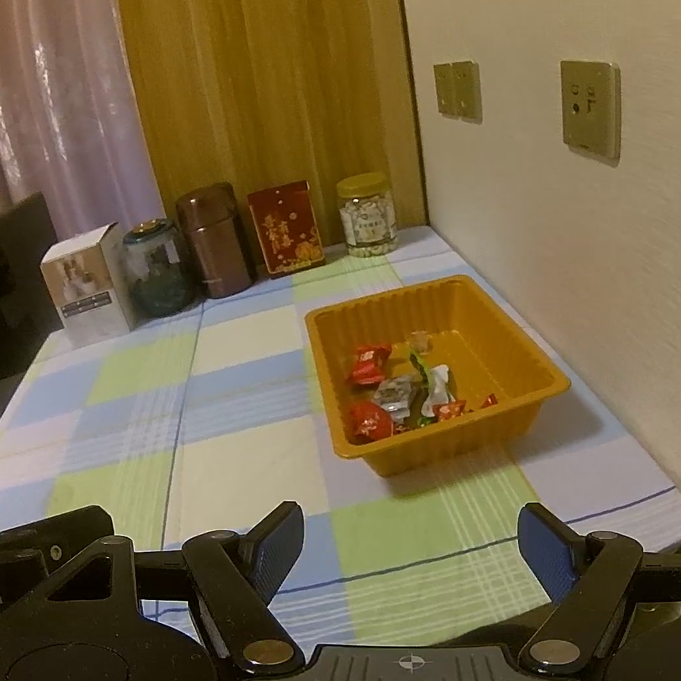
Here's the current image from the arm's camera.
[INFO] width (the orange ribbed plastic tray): 213 millimeters
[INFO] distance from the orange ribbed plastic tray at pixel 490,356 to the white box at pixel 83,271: 683 millimeters
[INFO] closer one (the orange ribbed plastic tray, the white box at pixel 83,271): The orange ribbed plastic tray
